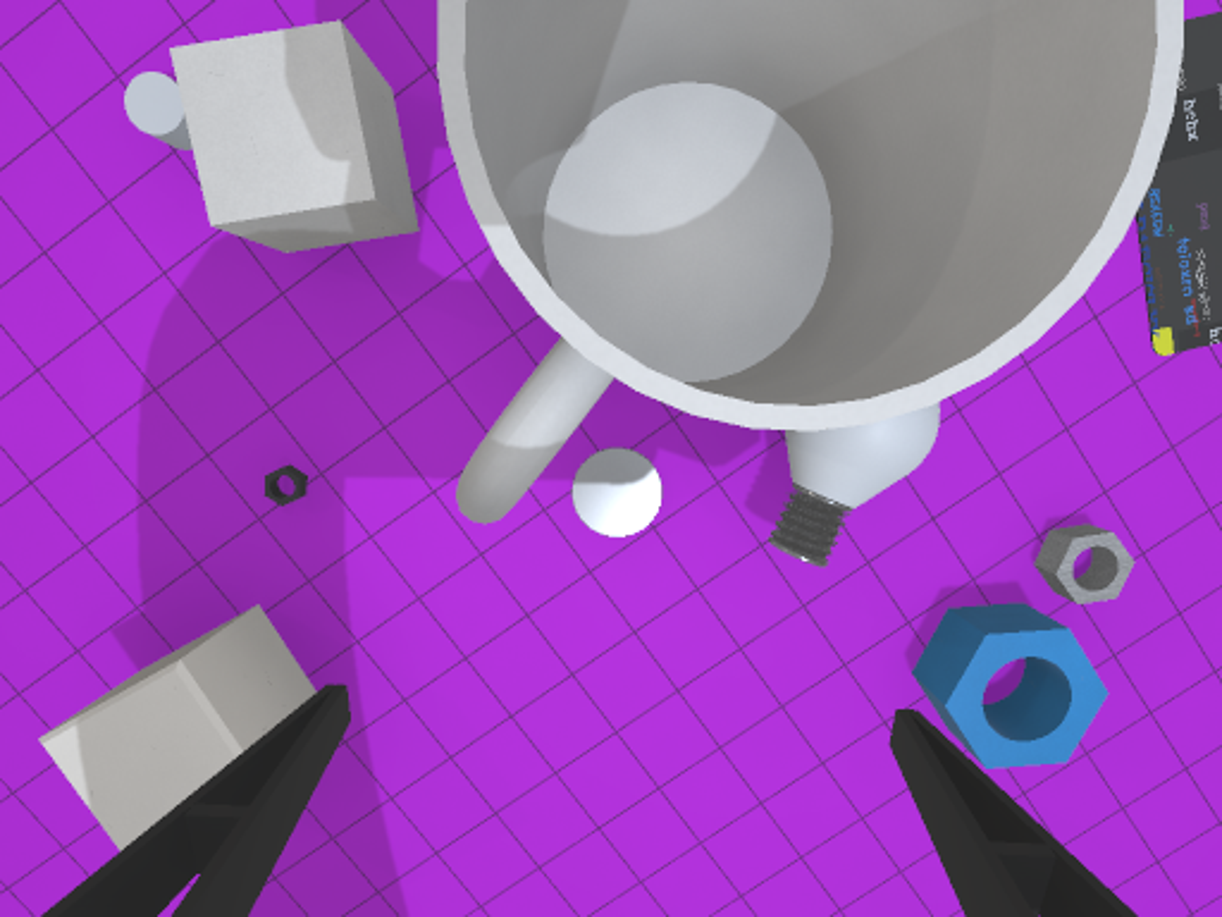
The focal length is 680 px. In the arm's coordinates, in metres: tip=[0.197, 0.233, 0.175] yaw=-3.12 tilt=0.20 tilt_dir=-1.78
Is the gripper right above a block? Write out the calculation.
Block: pixel (177, 724)
Spot straight below the gripper: (609, 554)
Gap right in the picture ≈ -0.101 m
Gap up in the picture ≈ -0.032 m
Picture right, in the arm's axes = (cos(yaw), sin(yaw)) = (cos(-3.12), sin(-3.12)) = (-1.000, -0.022)
Picture up, in the arm's axes = (-sin(yaw), cos(yaw)) = (0.022, -1.000)
Move = gap right * picture right + gap up * picture up = -0.101 * (-1.000, -0.022) + (-0.032) * (0.022, -1.000) = (0.100, 0.034) m
Target = tip + move = (0.197, 0.233) + (0.100, 0.034) = (0.297, 0.267) m
Distance to move = sqrt(0.100^2 + 0.034^2) = 0.106 m
Lined up (within 0.02 m)? 0.106 >= 0.02, so no
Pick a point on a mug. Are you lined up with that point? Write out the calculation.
Mug: pixel (793, 194)
Spot straight below the gripper: (609, 554)
Gap right in the picture ≈ 0.046 m
Gap up in the picture ≈ 0.101 m
Picture right, in the arm's axes = (cos(yaw), sin(yaw)) = (cos(-3.12), sin(-3.12)) = (-1.000, -0.022)
Picture up, in the arm's axes = (-sin(yaw), cos(yaw)) = (0.022, -1.000)
Move = gap right * picture right + gap up * picture up = 0.046 * (-1.000, -0.022) + 0.101 * (0.022, -1.000) = (-0.044, -0.102) m
Target = tip + move = (0.197, 0.233) + (-0.044, -0.102) = (0.153, 0.131) m
Distance to move = sqrt((-0.044)^2 + (-0.102)^2) = 0.111 m
Lined up (within 0.02 m)? 0.111 >= 0.02, so no
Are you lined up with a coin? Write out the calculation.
Coin: pixel (616, 493)
Spot straight below the gripper: (609, 554)
Gap right in the picture ≈ 0.002 m
Gap up in the picture ≈ 0.019 m
Picture right, in the arm's axes = (cos(yaw), sin(yaw)) = (cos(-3.12), sin(-3.12)) = (-1.000, -0.022)
Picture up, in the arm's axes = (-sin(yaw), cos(yaw)) = (0.022, -1.000)
Move = gap right * picture right + gap up * picture up = 0.002 * (-1.000, -0.022) + 0.019 * (0.022, -1.000) = (-0.002, -0.019) m
Target = tip + move = (0.197, 0.233) + (-0.002, -0.019) = (0.195, 0.214) m
Distance to move = sqrt((-0.002)^2 + (-0.019)^2) = 0.019 m
Lined up (within 0.02 m)? 0.019 < 0.02, so yes
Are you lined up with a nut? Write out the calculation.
Nut: pixel (278, 493)
Spot straight below the gripper: (609, 554)
Gap right in the picture ≈ -0.093 m
Gap up in the picture ≈ 0.017 m
Picture right, in the arm's axes = (cos(yaw), sin(yaw)) = (cos(-3.12), sin(-3.12)) = (-1.000, -0.022)
Picture up, in the arm's axes = (-sin(yaw), cos(yaw)) = (0.022, -1.000)
Move = gap right * picture right + gap up * picture up = -0.093 * (-1.000, -0.022) + 0.017 * (0.022, -1.000) = (0.093, -0.015) m
Target = tip + move = (0.197, 0.233) + (0.093, -0.015) = (0.290, 0.218) m
Distance to move = sqrt(0.093^2 + (-0.015)^2) = 0.094 m
Lined up (within 0.02 m)? 0.094 >= 0.02, so no
